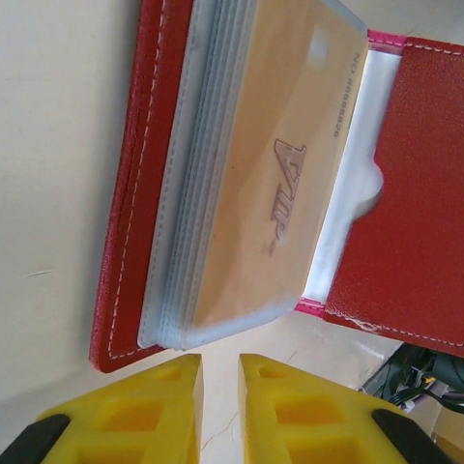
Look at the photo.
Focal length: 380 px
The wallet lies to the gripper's right.
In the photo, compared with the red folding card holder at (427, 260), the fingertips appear lower.
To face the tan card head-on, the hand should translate 21 mm right and 71 mm up.
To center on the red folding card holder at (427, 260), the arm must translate right.
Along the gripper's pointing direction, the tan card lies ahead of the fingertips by 35 mm.
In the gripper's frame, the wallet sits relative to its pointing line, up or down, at 39 mm up.
